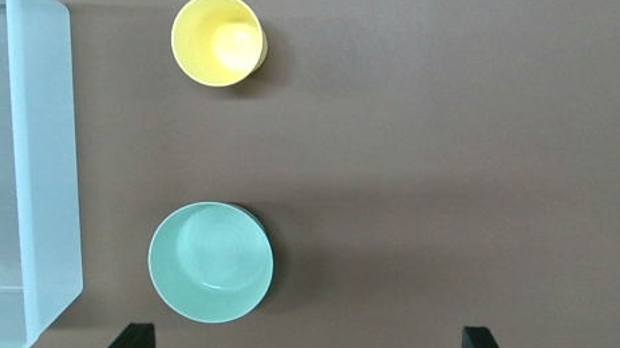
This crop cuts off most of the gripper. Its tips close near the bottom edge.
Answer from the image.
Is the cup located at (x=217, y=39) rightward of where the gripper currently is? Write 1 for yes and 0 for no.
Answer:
0
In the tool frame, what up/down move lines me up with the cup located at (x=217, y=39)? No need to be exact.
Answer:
It's 0.13 m up in the gripper's frame.
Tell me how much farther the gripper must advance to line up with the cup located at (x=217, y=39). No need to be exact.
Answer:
About 0.35 m, forward only.
